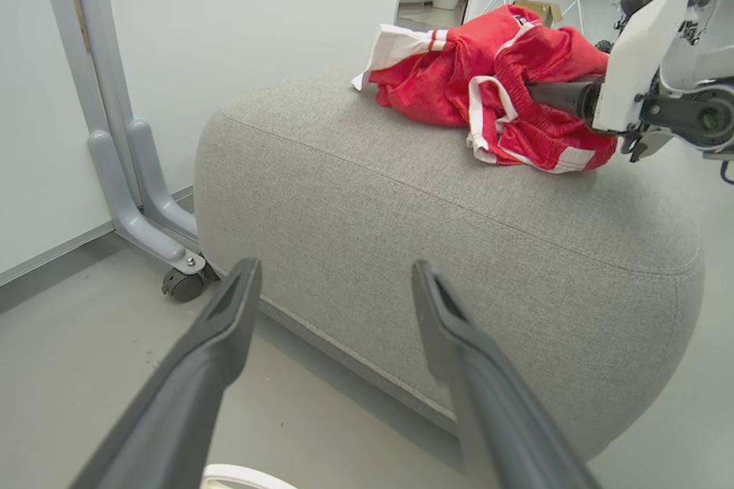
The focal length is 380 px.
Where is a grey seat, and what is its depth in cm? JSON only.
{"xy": [343, 190], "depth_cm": 38.0}
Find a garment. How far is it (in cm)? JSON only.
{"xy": [450, 75], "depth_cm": 36.5}
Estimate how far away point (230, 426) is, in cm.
51.5
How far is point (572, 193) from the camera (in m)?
0.324
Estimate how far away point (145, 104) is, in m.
0.657
